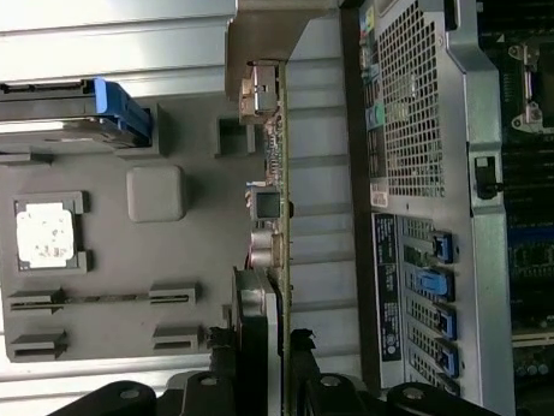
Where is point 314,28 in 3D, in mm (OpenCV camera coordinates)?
(30, -145, 384)

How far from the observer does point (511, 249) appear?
392mm

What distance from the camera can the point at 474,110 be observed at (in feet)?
0.75

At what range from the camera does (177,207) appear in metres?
0.24

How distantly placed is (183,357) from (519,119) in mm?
331

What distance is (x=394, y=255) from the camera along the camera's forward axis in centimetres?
38.4

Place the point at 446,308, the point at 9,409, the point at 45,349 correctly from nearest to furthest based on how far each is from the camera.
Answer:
the point at 446,308
the point at 45,349
the point at 9,409

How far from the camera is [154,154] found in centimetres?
34.4

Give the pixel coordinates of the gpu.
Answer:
(273, 150)

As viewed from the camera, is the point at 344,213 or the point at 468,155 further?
the point at 344,213

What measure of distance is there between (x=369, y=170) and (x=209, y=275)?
0.15 meters

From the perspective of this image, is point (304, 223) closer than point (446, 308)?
No

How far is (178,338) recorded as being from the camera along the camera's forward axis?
1.178ft

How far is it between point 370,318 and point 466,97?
213mm

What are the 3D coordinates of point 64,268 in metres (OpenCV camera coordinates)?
(-0.165, 0.047, 0.353)

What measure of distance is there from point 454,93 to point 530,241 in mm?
210

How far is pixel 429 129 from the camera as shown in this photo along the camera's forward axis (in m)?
0.27

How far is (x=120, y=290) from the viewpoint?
374 mm
